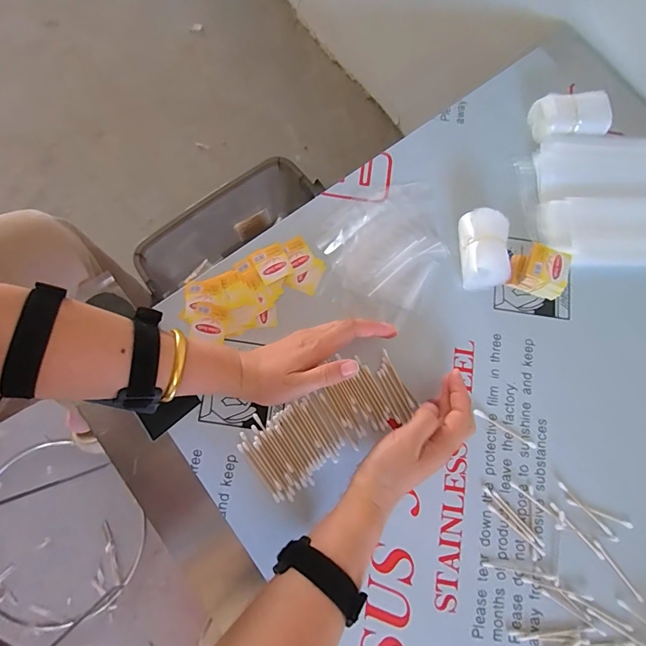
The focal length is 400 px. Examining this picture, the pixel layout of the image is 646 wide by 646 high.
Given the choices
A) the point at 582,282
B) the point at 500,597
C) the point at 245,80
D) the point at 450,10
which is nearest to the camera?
the point at 500,597

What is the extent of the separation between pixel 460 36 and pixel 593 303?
0.63 m

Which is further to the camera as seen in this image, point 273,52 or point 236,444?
point 273,52

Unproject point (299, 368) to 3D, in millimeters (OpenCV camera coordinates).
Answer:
(-22, 42, 372)

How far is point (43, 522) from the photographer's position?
2.653 ft

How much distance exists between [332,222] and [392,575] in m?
0.39

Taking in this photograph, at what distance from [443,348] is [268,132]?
79.3 centimetres

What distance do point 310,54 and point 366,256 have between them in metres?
0.82

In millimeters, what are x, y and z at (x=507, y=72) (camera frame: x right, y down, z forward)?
(239, -325, 521)

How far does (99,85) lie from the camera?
0.98 meters

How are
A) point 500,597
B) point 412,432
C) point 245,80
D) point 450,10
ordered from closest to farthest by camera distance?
point 412,432 → point 500,597 → point 450,10 → point 245,80

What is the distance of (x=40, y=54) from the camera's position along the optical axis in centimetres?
101.7

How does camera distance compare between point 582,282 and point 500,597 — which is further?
point 582,282

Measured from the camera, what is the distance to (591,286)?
46.6cm

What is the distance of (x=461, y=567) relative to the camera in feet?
1.35

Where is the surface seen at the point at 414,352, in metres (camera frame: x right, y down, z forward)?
(0.103, 0.033, 0.450)

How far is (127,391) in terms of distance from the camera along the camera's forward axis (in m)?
0.33

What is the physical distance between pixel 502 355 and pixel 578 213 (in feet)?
0.64

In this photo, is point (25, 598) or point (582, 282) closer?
point (582, 282)

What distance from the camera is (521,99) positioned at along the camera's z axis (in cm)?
51.4

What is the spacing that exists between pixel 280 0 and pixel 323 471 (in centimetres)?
117.2

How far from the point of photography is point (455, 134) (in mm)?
506

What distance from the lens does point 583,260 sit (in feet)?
1.54
